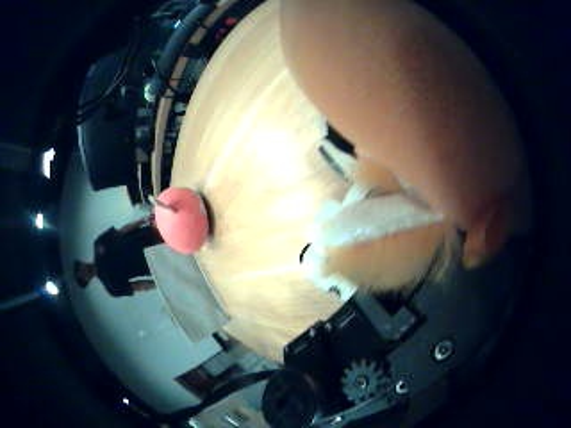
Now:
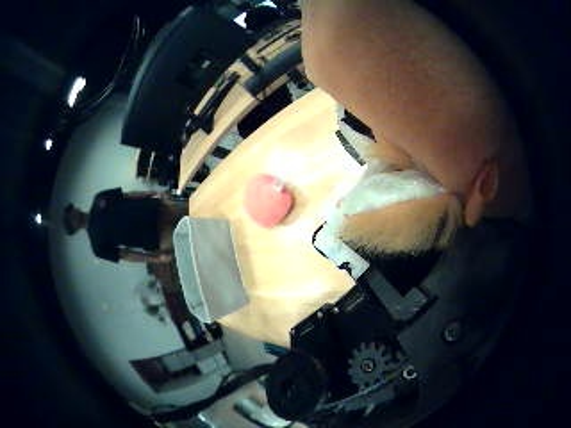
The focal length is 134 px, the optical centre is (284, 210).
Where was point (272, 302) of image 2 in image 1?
[244, 323]
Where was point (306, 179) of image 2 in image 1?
[213, 177]
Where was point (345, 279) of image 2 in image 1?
[295, 321]
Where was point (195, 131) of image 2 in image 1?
[153, 148]
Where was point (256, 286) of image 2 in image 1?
[227, 306]
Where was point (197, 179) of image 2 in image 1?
hidden
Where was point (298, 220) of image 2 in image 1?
[223, 238]
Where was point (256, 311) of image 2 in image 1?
[239, 327]
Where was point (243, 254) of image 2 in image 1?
[207, 273]
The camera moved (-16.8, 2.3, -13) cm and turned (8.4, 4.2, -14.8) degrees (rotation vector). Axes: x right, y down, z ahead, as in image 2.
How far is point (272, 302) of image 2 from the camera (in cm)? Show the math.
Same point in image 1: (244, 323)
Lens distortion: too large to triangulate
Depth by eye ≈ 35.9 cm
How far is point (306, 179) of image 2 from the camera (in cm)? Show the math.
Same point in image 1: (213, 177)
Lens distortion: too large to triangulate
Depth by eye ≈ 32.6 cm
